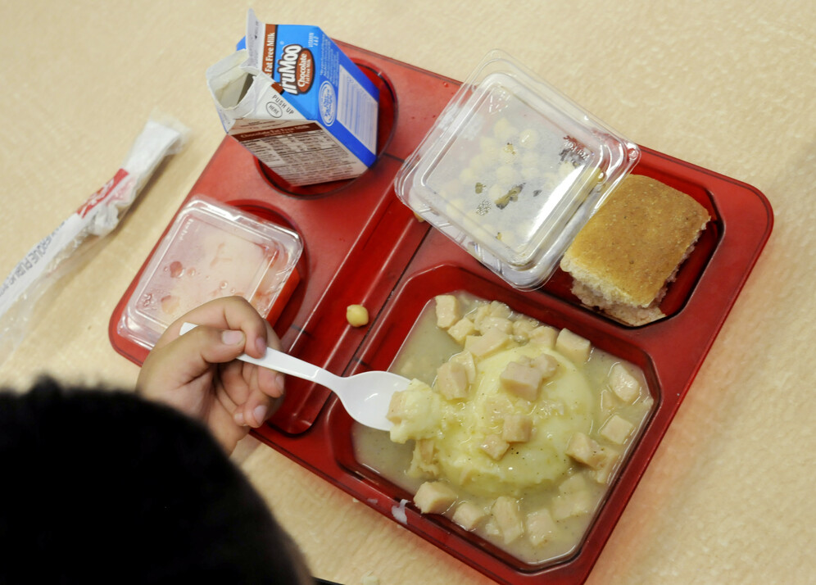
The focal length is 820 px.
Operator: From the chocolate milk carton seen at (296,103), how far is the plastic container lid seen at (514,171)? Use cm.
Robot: 12.9 cm
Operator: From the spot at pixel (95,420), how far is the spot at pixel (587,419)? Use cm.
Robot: 29.2 cm
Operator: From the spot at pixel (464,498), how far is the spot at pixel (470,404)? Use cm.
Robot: 5.6 cm
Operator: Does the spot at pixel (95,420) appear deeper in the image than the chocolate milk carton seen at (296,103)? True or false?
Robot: False
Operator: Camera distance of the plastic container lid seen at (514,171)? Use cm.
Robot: 46.7 cm
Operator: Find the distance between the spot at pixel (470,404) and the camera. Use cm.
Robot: 48.3 cm
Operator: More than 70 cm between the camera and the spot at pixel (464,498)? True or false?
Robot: False
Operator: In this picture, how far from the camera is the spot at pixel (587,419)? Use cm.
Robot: 47.5 cm
